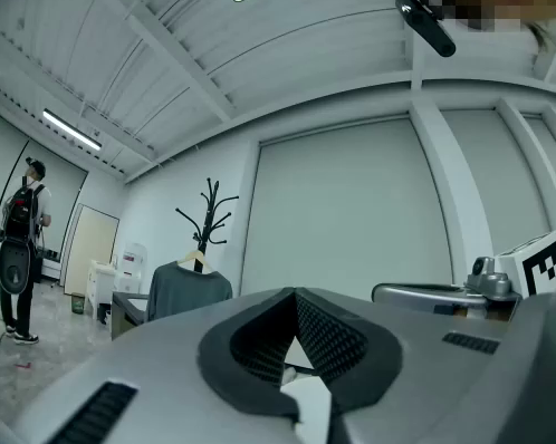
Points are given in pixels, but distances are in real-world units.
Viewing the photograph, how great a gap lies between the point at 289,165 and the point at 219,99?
1086mm

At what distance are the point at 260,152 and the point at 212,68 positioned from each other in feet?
3.468

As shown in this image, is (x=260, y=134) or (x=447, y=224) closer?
(x=447, y=224)

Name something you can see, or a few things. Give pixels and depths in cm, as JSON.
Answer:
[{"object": "rack", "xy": [209, 214], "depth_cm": 106.9}, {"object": "garment", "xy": [189, 290], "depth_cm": 85.8}]

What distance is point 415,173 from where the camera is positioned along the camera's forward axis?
3.383 ft

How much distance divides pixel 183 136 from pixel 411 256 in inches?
124.64

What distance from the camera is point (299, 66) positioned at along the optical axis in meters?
1.192

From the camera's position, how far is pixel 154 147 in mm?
2570

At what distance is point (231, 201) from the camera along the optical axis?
1.562m

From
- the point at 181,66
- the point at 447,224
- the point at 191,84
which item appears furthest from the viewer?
the point at 191,84

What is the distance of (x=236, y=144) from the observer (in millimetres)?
1834

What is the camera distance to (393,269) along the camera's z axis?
3.177 ft

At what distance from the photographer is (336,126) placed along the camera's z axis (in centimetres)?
145.8

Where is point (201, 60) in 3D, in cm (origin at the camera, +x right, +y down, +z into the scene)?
(-80.6, -157.0, 117.6)

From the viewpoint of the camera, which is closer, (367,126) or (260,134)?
(367,126)

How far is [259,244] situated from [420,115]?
1.796 m

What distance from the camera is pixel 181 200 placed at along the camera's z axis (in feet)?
6.654

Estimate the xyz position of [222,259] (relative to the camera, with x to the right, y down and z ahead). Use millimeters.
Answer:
(-464, 317, 1389)
